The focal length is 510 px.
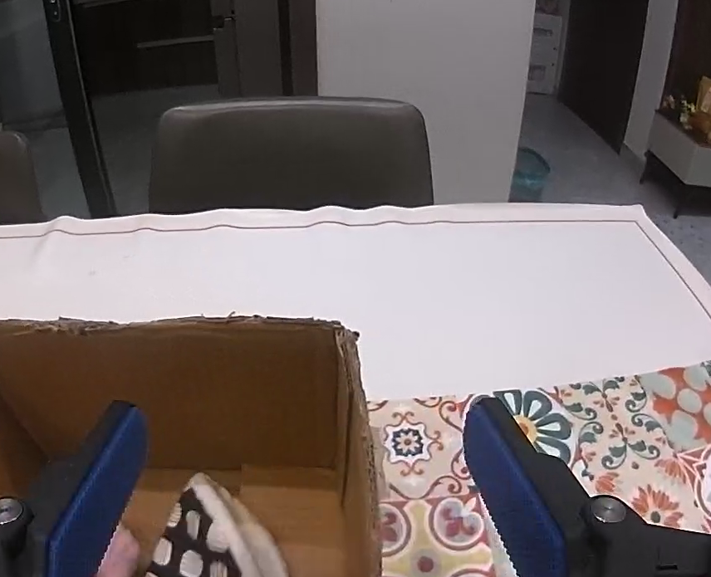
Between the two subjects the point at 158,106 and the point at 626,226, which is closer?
the point at 626,226

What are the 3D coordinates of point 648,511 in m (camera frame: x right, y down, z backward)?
(0.228, 0.171, -0.320)

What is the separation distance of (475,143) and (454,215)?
3.042ft

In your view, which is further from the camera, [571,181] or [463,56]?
[571,181]

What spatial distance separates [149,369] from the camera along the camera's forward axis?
0.265 metres

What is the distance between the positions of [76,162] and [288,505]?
63.36 inches

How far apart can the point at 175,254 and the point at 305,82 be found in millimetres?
920

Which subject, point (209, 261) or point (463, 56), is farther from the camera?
point (463, 56)

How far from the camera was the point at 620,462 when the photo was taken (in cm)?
35.8

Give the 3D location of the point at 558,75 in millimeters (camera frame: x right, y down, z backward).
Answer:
(1501, -1512, -3274)

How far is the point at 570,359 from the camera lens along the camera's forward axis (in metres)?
0.448

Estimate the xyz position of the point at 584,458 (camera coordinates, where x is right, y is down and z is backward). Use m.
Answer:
(0.184, 0.135, -0.364)

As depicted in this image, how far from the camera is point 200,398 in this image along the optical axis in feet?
0.932

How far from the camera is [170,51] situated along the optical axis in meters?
3.006

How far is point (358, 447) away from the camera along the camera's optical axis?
0.723 feet

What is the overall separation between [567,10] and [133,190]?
3.076 metres

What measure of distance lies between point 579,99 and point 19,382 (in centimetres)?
356.1

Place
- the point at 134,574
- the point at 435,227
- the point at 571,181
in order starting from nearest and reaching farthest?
the point at 134,574, the point at 435,227, the point at 571,181

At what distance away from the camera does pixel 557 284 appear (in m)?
0.531

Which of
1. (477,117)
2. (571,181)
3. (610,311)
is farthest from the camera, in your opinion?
(571,181)

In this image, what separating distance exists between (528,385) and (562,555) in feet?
1.221

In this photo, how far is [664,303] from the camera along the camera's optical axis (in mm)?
510

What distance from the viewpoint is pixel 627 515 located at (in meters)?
0.076
